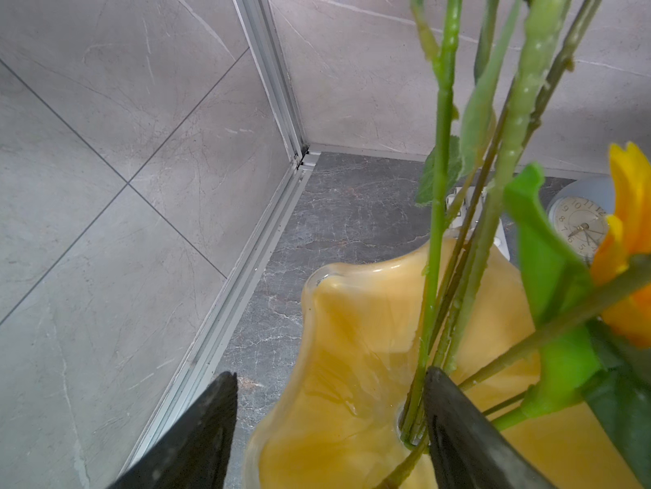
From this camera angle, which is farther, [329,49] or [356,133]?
[356,133]

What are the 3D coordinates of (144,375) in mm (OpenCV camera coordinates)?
(-234, 158, 364)

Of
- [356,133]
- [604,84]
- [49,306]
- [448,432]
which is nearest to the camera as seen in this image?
[448,432]

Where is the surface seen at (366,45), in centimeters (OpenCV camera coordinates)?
(5.9, -26.4, 37.6)

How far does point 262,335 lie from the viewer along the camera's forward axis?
36.2 centimetres

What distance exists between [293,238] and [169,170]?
18.6 cm

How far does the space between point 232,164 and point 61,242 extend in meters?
0.228

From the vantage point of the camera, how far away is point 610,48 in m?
0.289

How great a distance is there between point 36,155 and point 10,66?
0.060 meters

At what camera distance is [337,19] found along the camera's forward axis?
36.4 centimetres

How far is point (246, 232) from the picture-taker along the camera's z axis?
48.6 cm

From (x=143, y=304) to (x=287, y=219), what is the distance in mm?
224

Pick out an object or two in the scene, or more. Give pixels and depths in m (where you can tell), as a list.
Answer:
- small clock (582, 225): 0.284 m
- vase (354, 322)

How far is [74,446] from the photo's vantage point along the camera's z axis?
0.304 m

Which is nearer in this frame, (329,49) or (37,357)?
(37,357)

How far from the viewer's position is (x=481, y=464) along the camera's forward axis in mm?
62

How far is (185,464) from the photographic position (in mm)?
66

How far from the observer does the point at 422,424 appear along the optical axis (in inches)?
6.68
